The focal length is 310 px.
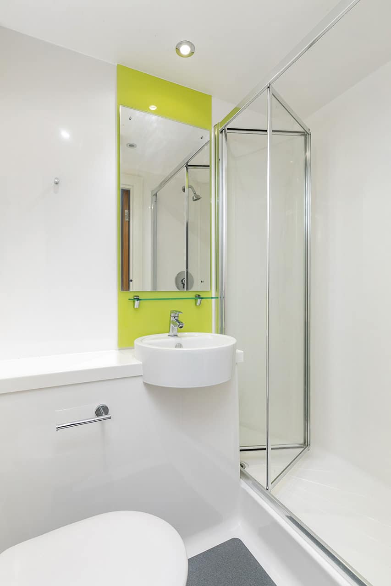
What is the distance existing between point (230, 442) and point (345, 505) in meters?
0.63

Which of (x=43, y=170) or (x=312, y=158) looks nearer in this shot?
(x=43, y=170)

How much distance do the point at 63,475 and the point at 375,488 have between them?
5.00ft

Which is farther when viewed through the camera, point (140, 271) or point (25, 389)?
point (140, 271)

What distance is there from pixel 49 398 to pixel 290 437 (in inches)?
52.8

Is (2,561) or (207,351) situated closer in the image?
(2,561)

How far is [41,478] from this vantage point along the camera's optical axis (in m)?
1.04

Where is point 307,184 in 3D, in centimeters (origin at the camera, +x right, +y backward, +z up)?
(69, -192, 67)

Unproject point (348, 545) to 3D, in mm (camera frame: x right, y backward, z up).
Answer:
(597, -1211, -989)

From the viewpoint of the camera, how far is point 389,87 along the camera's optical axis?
1601 mm

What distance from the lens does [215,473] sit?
139 cm

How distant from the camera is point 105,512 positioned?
116cm

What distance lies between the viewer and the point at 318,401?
200cm

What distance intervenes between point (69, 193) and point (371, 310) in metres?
1.69

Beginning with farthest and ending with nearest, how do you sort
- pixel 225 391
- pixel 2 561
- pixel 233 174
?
pixel 233 174 → pixel 225 391 → pixel 2 561

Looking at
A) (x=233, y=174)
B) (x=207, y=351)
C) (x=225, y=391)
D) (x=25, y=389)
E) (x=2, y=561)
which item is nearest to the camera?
(x=2, y=561)

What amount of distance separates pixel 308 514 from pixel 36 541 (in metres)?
1.10

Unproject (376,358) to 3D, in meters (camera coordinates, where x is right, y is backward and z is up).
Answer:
(0.99, -1.70, -0.36)

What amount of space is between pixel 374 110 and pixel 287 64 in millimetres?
689

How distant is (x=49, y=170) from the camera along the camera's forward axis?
1.39 metres

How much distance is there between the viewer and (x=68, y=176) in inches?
56.4

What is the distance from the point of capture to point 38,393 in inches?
40.9

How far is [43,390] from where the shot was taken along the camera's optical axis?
1.05 m
